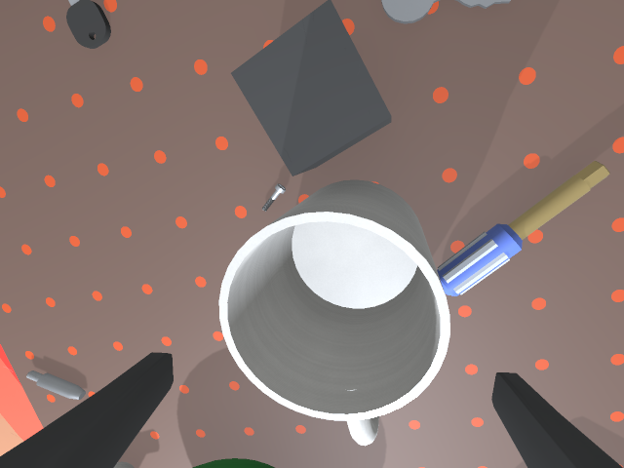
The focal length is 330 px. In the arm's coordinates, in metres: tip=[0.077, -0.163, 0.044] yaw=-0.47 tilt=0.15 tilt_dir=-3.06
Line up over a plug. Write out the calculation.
Plug: at (57, 385)
Going straight down, the gripper lands at: (358, 273)
Offset right in the picture ≈ -0.211 m
Offset up in the picture ≈ -0.110 m
Picture right, in the arm's axes = (cos(yaw), sin(yaw)) = (cos(-0.47), sin(-0.47)) = (0.892, -0.453)
Picture up, in the arm's axes = (-sin(yaw), cos(yaw)) = (0.453, 0.892)
Move = offset right × picture right + offset up × picture up = -0.211 × (0.892, -0.453) + (-0.110) × (0.453, 0.892) = (-0.238, -0.003) m
Goal = tip + move = (0.077, -0.163) + (-0.238, -0.003) = (-0.161, -0.166) m
Distance to move = √((-0.238)² + (-0.003)²) = 0.238 m
Lined up before the move (within 0.02 m)? 0.238 ≥ 0.02, so no
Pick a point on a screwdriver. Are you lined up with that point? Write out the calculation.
Screwdriver: at (512, 235)
Going straight down, the gripper lands at: (358, 273)
Offset right in the picture ≈ 0.071 m
Offset up in the picture ≈ 0.033 m
Picture right, in the arm's axes = (cos(yaw), sin(yaw)) = (cos(-0.47), sin(-0.47)) = (0.892, -0.453)
Picture up, in the arm's axes = (-sin(yaw), cos(yaw)) = (0.453, 0.892)
Move = offset right × picture right + offset up × picture up = 0.071 × (0.892, -0.453) + 0.033 × (0.453, 0.892) = (0.078, -0.003) m
Goal = tip + move = (0.077, -0.163) + (0.078, -0.003) = (0.155, -0.166) m
Distance to move = √(0.078² + (-0.003)²) = 0.078 m
Lined up (within 0.02 m)? 0.078 ≥ 0.02, so no
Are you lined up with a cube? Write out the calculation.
Cube: at (312, 92)
Going straight down, the gripper lands at: (358, 273)
Offset right in the picture ≈ -0.020 m
Offset up in the picture ≈ 0.088 m
Picture right, in the arm's axes = (cos(yaw), sin(yaw)) = (cos(-0.47), sin(-0.47)) = (0.892, -0.453)
Picture up, in the arm's axes = (-sin(yaw), cos(yaw)) = (0.453, 0.892)
Move = offset right × picture right + offset up × picture up = -0.020 × (0.892, -0.453) + 0.088 × (0.453, 0.892) = (0.022, 0.088) m
Goal = tip + move = (0.077, -0.163) + (0.022, 0.088) = (0.099, -0.075) m
Distance to move = √(0.022² + 0.088²) = 0.091 m
Lined up (within 0.02 m)? 0.091 ≥ 0.02, so no
